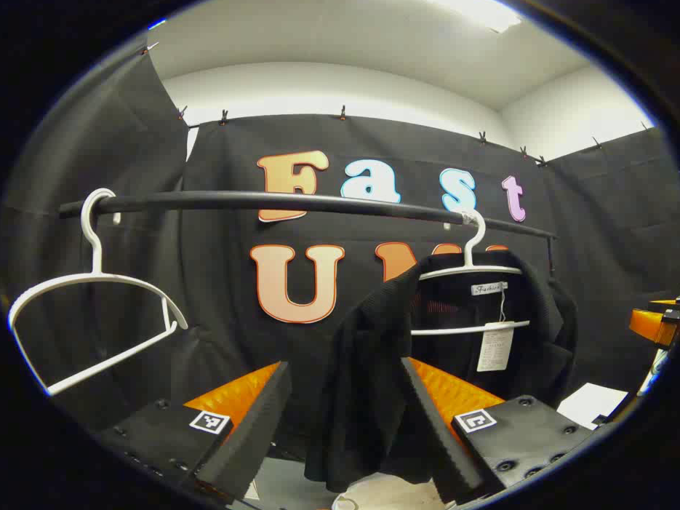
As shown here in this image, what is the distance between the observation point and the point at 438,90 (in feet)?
3.933

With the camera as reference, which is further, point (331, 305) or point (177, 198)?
point (331, 305)

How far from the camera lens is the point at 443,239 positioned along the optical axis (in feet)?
2.996

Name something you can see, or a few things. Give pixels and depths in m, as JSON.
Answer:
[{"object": "dark rail", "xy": [287, 201], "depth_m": 0.208}, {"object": "paper tag", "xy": [495, 346], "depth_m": 0.266}, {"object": "black garment", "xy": [462, 319], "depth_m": 0.295}]

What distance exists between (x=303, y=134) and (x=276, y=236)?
1.830 feet

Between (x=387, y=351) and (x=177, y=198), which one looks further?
(x=387, y=351)

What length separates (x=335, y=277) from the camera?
34.27 inches

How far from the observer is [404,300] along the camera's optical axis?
11.21 inches

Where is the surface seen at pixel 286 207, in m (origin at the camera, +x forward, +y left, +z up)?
(0.210, 0.050, 0.050)

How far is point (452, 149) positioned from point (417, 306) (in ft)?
3.500

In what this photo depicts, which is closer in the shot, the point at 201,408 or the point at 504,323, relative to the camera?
the point at 201,408

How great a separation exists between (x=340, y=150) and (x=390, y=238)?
1.644 feet

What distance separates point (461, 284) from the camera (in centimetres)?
29.6

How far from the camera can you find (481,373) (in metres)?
0.269

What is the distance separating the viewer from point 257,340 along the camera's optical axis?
841mm

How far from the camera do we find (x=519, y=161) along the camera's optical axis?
3.265ft

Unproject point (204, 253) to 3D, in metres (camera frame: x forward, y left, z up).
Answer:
(0.827, 0.550, 0.008)

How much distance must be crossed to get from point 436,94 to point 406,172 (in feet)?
3.272
